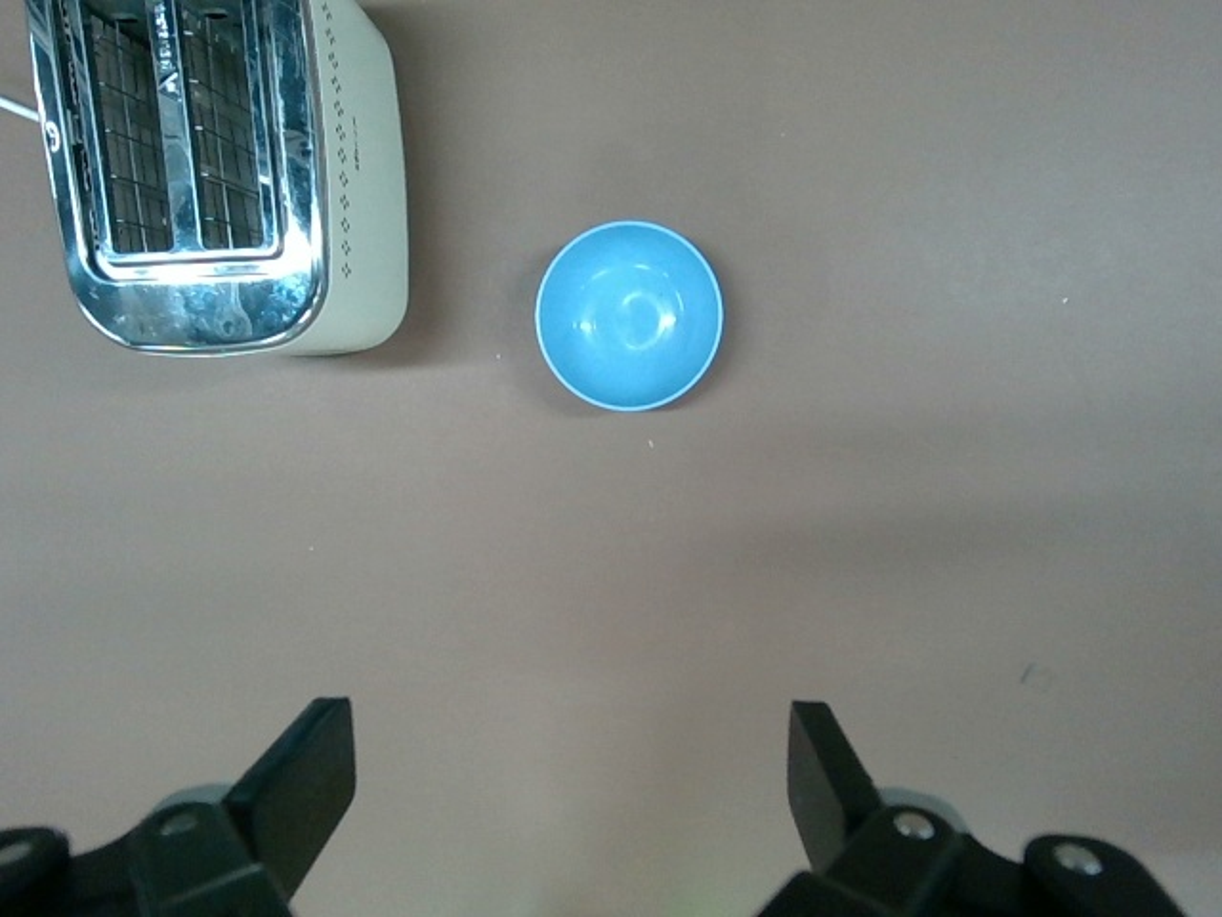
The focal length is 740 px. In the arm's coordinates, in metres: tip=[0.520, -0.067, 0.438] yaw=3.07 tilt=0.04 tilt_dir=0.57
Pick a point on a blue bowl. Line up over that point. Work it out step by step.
Blue bowl: pixel (631, 297)
Going straight down, the gripper lands at: (622, 481)
Offset right in the image ~ 0.010 m
Offset up in the image ~ 0.145 m
Image right, in the arm's axes = (cos(yaw), sin(yaw)) = (cos(3.07), sin(3.07)) = (-0.997, 0.072)
Image up, in the arm's axes = (-sin(yaw), cos(yaw)) = (-0.072, -0.997)
Move = offset right * image right + offset up * image up = 0.010 * (-0.997, 0.072) + 0.145 * (-0.072, -0.997) = (-0.020, -0.144) m
Goal = tip + move = (0.520, -0.067) + (-0.020, -0.144) = (0.500, -0.211) m
Length of the move = sqrt((-0.020)**2 + (-0.144)**2) = 0.145 m
Lined up before the move (within 0.02 m)? 0.145 >= 0.02, so no
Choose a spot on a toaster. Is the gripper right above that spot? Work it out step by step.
Toaster: pixel (222, 138)
Going straight down, the gripper lands at: (622, 481)
Offset right in the image ~ -0.227 m
Offset up in the image ~ 0.228 m
Image right, in the arm's axes = (cos(yaw), sin(yaw)) = (cos(3.07), sin(3.07)) = (-0.997, 0.072)
Image up, in the arm's axes = (-sin(yaw), cos(yaw)) = (-0.072, -0.997)
Move = offset right * image right + offset up * image up = -0.227 * (-0.997, 0.072) + 0.228 * (-0.072, -0.997) = (0.210, -0.244) m
Goal = tip + move = (0.520, -0.067) + (0.210, -0.244) = (0.730, -0.311) m
Length of the move = sqrt(0.210**2 + (-0.244)**2) = 0.322 m
Lined up (within 0.02 m)? 0.322 >= 0.02, so no
